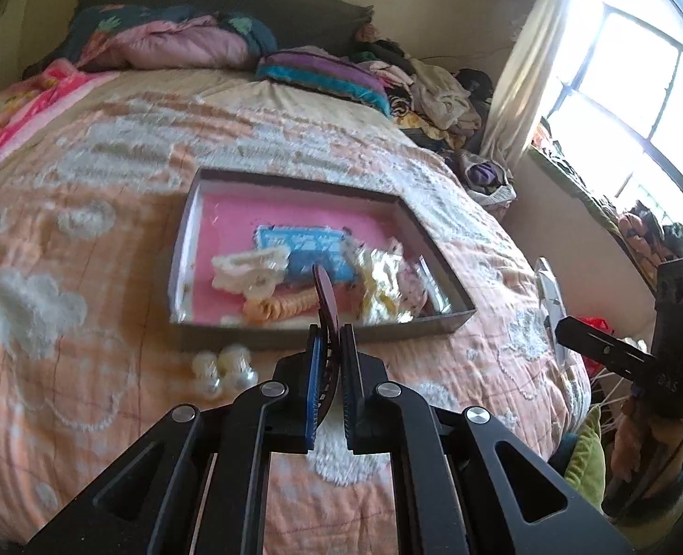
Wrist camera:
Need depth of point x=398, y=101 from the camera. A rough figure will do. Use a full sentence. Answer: Point x=398, y=101 has a depth from the camera of 56 inches.
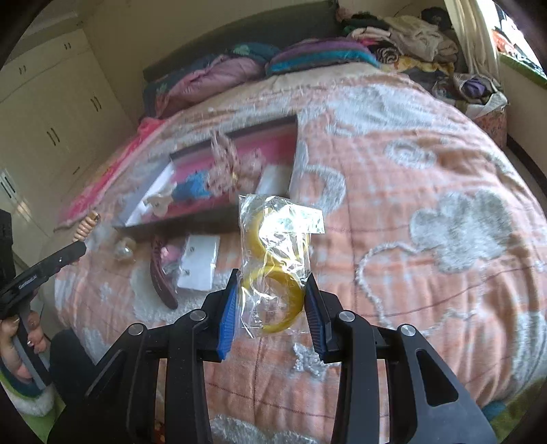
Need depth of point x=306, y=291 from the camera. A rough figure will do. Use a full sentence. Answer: Point x=306, y=291 has a depth from the camera of 4 inches.
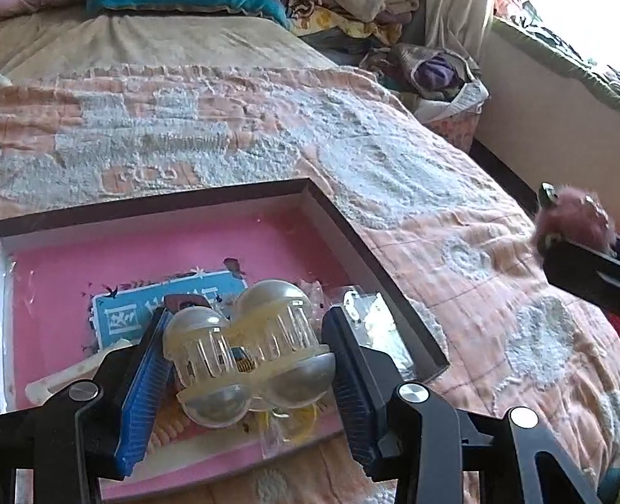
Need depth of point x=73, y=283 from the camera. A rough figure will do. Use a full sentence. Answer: Point x=73, y=283 has a depth from the camera of 10 inches.
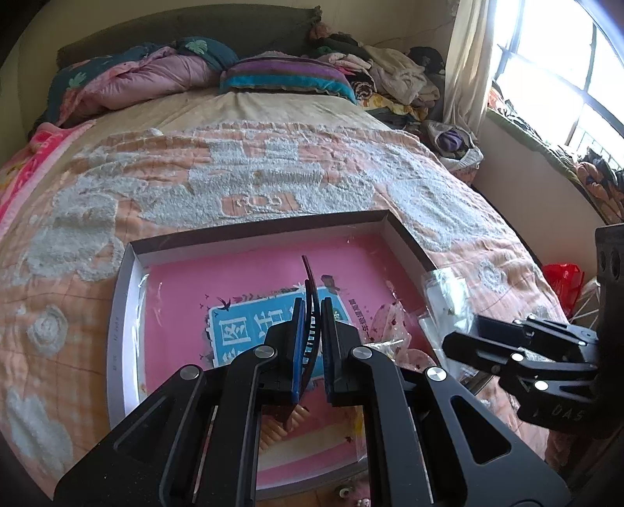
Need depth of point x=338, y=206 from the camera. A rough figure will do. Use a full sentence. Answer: Point x=338, y=206 has a depth from the camera of 13 inches.
